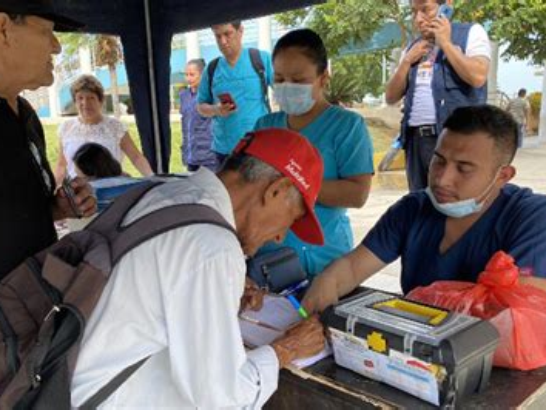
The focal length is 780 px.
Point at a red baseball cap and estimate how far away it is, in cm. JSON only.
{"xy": [292, 168], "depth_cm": 146.3}
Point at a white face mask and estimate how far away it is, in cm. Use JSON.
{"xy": [461, 204], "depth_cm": 175.8}
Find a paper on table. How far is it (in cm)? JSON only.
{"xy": [275, 319], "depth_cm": 171.3}
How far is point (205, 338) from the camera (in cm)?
133.3
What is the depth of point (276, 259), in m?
1.98
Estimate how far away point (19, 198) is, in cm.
171.8
